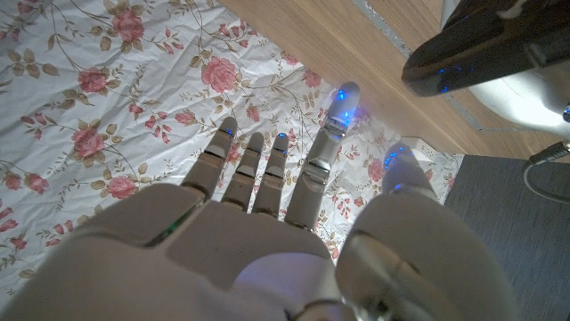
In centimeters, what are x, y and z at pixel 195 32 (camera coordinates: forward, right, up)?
(46.7, -21.7, 29.2)

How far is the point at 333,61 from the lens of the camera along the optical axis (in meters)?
0.517

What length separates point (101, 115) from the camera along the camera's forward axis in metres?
0.418

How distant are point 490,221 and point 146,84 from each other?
180.6 cm

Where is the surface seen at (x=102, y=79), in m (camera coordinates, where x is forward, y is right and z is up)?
(0.412, -0.383, 0.167)

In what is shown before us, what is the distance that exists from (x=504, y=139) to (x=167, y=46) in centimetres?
88.6

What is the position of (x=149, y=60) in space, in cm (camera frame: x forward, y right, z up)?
(43.9, -30.6, 21.8)

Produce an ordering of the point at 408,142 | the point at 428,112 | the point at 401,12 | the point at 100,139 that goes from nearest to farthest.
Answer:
the point at 401,12, the point at 100,139, the point at 428,112, the point at 408,142

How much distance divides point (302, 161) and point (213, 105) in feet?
0.934

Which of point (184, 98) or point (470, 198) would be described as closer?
point (184, 98)

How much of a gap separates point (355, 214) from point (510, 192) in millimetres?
1224

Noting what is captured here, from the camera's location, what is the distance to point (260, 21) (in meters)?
0.478

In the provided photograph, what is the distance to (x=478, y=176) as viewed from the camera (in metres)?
1.214

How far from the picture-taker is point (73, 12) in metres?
0.384

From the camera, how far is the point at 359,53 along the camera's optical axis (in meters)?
0.452

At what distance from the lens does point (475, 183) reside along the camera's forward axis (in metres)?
1.223

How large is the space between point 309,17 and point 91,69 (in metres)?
0.453

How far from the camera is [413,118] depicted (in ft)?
2.062

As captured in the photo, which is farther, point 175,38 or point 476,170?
point 476,170

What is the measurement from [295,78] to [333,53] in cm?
13.5

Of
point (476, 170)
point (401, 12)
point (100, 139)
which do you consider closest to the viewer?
point (401, 12)

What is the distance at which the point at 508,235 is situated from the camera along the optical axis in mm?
1211

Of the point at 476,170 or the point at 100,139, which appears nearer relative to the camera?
the point at 100,139
